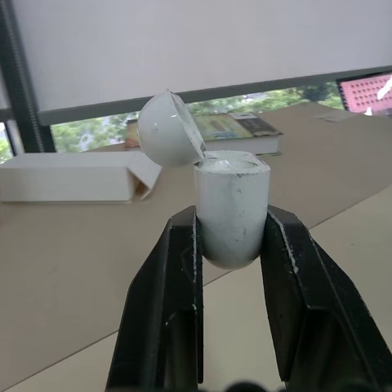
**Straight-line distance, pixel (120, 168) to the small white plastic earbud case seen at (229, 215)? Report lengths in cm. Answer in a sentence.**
In the real scene, pixel (120, 168) and the small white plastic earbud case seen at (229, 215) are separated by 35.8 centimetres, point to point.

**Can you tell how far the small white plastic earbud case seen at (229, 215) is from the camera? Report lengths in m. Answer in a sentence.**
The distance from the camera to the small white plastic earbud case seen at (229, 215) is 0.080 metres.

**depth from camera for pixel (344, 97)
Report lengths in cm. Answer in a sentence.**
From where the picture was taken, pixel (344, 97) is about 80.6 centimetres away.

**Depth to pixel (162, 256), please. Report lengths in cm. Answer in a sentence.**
The camera sees pixel (162, 256) at a depth of 7.1 centimetres.

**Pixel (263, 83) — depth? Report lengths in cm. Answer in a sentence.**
In this image, the depth of pixel (263, 83) is roughly 88.6 centimetres.

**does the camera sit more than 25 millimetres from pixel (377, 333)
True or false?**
True

